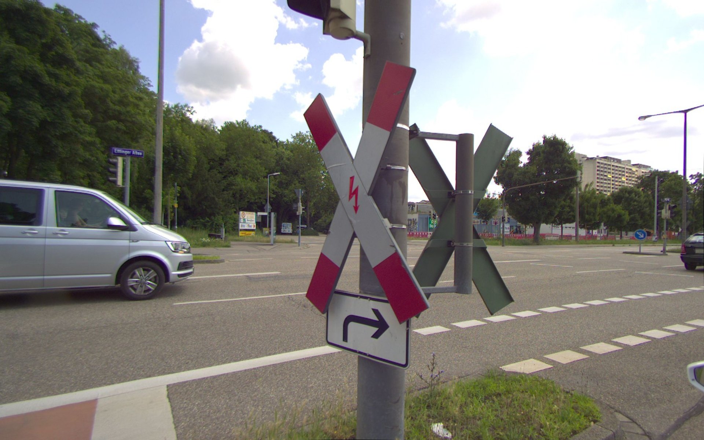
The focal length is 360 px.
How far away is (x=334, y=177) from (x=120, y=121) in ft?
97.7

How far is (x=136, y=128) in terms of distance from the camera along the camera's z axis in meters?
27.0

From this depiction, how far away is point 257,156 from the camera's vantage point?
188ft

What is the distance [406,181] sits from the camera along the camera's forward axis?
2022mm

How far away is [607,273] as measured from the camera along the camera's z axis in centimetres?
1105

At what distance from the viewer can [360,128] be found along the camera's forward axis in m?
1.82

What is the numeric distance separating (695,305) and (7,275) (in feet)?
38.8

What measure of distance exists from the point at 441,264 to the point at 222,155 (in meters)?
57.9

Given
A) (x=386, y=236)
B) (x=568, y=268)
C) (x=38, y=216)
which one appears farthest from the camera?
(x=568, y=268)

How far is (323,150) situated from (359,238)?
51 cm

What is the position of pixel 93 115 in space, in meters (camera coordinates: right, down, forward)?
(-16.91, -6.66, 23.39)

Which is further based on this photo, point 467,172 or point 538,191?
point 538,191

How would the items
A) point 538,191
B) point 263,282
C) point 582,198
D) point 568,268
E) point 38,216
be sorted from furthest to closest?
point 582,198 > point 538,191 > point 568,268 > point 263,282 > point 38,216

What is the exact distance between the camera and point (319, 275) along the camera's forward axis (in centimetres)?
944

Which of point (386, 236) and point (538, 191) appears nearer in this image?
point (386, 236)

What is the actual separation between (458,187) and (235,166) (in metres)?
61.2

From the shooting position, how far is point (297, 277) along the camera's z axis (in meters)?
9.09

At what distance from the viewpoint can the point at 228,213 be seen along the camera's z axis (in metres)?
41.0

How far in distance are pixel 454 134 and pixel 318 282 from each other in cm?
660

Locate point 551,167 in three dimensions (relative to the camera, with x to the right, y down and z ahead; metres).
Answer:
(22.14, -5.95, 40.67)

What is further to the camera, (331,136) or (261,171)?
(261,171)

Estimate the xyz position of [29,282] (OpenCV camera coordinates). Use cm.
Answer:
(-506, 89, 561)

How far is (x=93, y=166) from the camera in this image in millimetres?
26941
